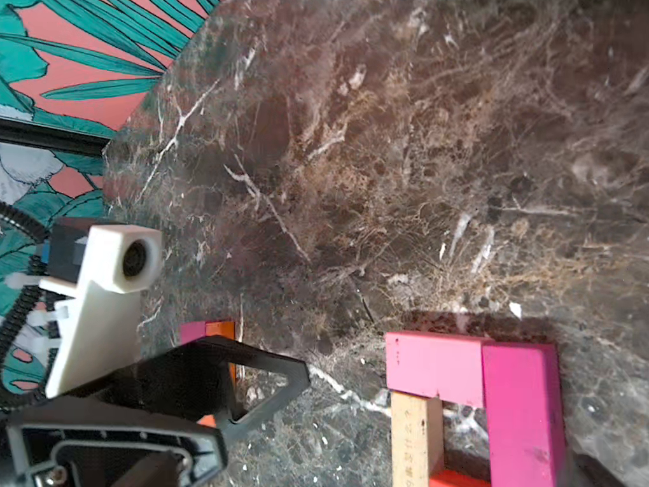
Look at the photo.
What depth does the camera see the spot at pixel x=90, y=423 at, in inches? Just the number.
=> 7.2
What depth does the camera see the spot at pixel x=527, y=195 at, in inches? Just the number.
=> 7.6
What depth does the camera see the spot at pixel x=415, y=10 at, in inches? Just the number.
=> 9.9
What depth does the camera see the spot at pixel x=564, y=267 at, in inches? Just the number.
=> 7.1
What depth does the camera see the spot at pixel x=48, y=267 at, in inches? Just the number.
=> 9.6
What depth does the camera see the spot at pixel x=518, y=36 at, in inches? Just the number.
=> 7.8
